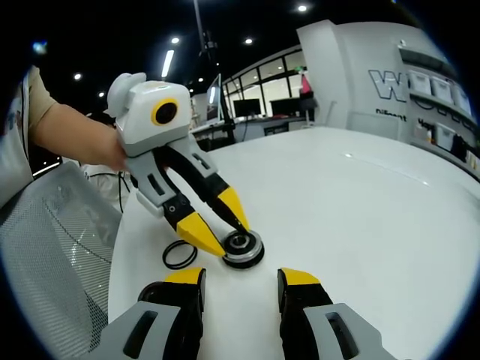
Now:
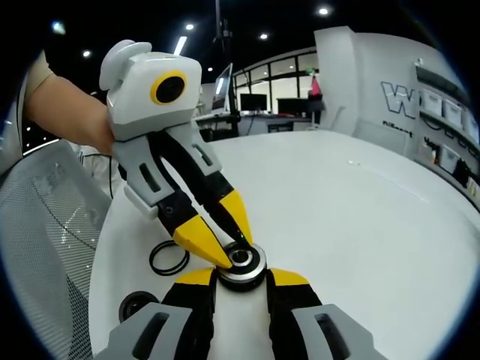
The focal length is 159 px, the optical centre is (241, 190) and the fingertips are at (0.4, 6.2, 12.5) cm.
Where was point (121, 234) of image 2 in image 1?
[136, 235]
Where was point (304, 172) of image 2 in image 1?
[298, 168]
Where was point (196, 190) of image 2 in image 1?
[198, 190]
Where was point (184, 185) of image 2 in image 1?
[188, 187]
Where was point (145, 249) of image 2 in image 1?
[158, 248]
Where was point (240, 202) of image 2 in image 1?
[235, 196]
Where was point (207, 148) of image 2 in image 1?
[204, 155]
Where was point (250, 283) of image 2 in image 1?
[249, 261]
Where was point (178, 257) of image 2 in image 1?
[188, 253]
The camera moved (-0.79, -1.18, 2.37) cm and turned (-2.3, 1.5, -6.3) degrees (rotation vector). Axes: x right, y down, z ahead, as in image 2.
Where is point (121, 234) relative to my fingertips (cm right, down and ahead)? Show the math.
In image 1: (136, 235)
Lens distortion: too large to triangulate
Depth by eye ≈ 16.6 cm
Right of the camera ≈ -16.5 cm
Down from the camera ≈ 6.0 cm
From the fingertips = (right, down, depth) - fingertips = (-16.5, 6.0, 16.6) - (0.4, 6.2, 12.5) = (-16.9, -0.2, 4.1) cm
Would closing now pinch that exact spot? no
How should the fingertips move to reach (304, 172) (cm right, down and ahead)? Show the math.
In image 1: (298, 168)
Lens distortion: small
With the camera's turn undone = (298, 168) rotated by (2.3, -1.5, 6.3) degrees = (296, 168)
Parallax in x = 296 - 304 = -8 px, too small to triangulate
Depth by eye ≈ 31.3 cm
Right of the camera ≈ 13.2 cm
Down from the camera ≈ -3.9 cm
From the fingertips = (right, down, depth) - fingertips = (13.2, -3.9, 31.3) - (0.4, 6.2, 12.5) = (12.8, -10.1, 18.8) cm
Would closing now pinch that exact spot? no
